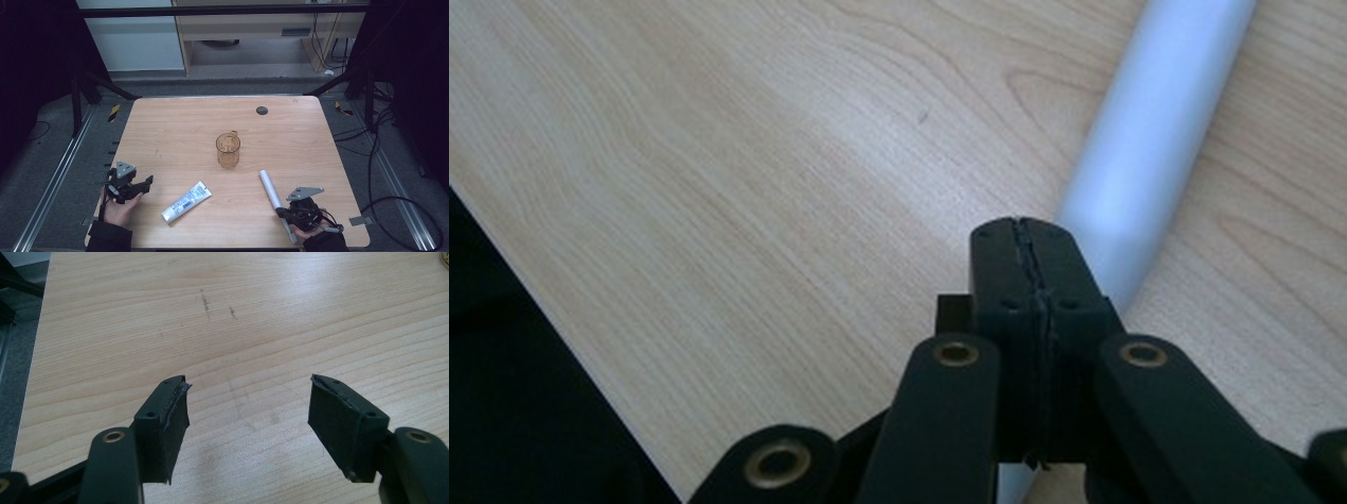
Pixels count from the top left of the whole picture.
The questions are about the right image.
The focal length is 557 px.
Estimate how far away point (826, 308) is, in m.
0.140
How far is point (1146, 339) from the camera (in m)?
0.075
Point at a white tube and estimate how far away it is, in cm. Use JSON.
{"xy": [1172, 101], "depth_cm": 12.9}
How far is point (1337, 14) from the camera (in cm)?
14.7
